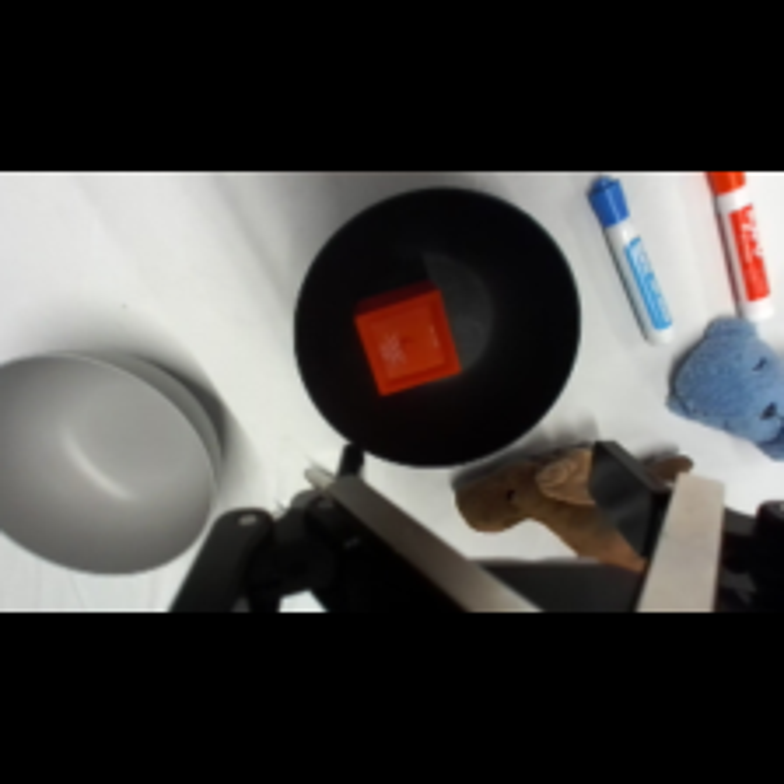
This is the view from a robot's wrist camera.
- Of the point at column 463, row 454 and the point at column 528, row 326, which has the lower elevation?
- the point at column 528, row 326
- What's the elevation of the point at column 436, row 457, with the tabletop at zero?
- about 2.3 inches
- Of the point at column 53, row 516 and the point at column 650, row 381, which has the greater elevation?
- the point at column 53, row 516
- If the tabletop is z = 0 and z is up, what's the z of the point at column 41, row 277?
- about 0.0 inches
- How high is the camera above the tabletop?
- about 12.3 inches
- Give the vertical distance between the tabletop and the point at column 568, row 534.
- about 1.9 inches
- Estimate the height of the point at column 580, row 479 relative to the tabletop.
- about 1.8 inches
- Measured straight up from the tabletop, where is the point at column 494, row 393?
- about 0.9 inches
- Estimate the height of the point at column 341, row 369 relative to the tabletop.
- about 1.2 inches
